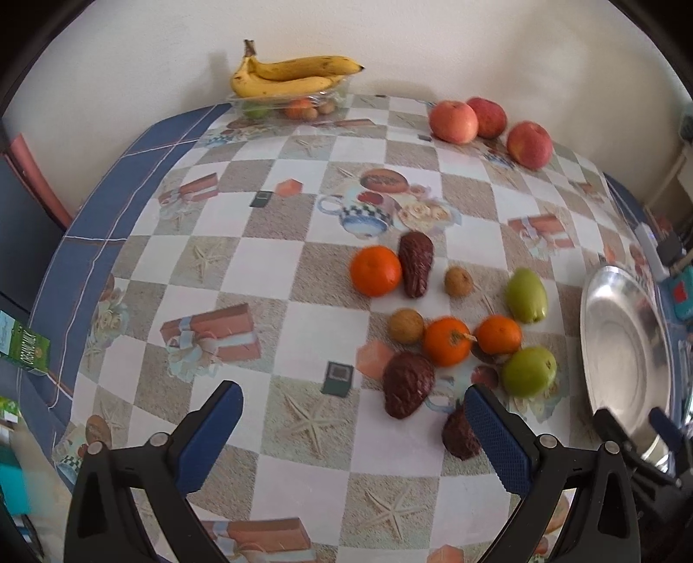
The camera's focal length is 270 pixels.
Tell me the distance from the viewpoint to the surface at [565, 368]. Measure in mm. Approx. 189 millimeters
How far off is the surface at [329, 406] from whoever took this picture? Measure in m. Approx. 0.182 meters
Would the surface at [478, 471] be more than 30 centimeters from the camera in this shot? No
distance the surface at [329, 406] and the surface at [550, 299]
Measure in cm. Approx. 23.8 centimeters
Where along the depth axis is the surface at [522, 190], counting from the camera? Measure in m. Approx. 0.275 meters
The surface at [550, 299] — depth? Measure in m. Approx. 0.219 meters
